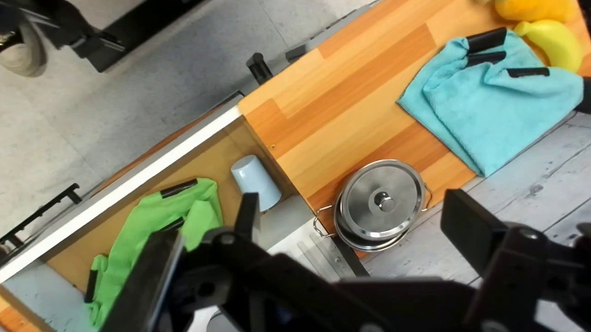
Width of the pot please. 4.5 inches
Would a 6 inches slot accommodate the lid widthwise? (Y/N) Y
